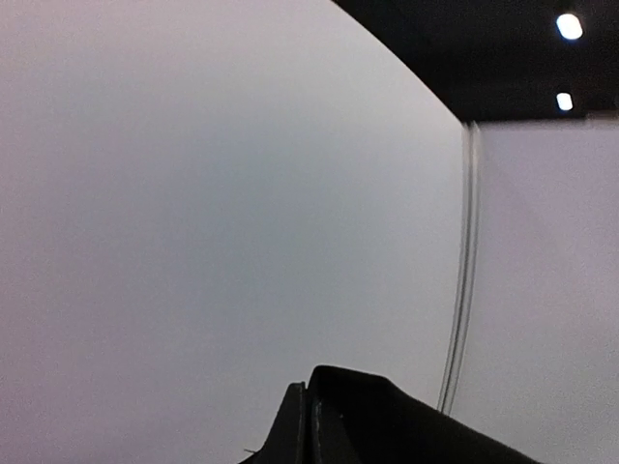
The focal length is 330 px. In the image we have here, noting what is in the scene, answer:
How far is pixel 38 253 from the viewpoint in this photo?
0.441 ft

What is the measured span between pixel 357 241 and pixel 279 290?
123mm

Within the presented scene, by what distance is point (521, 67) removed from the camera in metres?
2.470

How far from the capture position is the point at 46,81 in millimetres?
129

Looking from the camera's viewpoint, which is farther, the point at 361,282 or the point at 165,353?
the point at 361,282

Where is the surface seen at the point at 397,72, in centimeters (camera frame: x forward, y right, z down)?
(42.2, 12.8, -21.9)

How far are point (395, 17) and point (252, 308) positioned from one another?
2.800 metres

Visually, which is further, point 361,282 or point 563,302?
point 563,302

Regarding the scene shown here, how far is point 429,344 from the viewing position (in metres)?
0.563

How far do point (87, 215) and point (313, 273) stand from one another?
20.2 centimetres

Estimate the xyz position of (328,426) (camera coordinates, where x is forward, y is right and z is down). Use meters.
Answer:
(0.067, 0.005, 0.047)

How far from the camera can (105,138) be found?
6.33 inches

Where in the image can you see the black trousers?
[397, 424]

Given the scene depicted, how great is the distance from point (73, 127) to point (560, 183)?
0.732m

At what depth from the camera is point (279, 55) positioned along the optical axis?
255 millimetres

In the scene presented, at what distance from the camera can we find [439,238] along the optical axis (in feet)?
1.805

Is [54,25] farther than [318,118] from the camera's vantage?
No

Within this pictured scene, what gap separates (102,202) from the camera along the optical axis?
16.3 cm
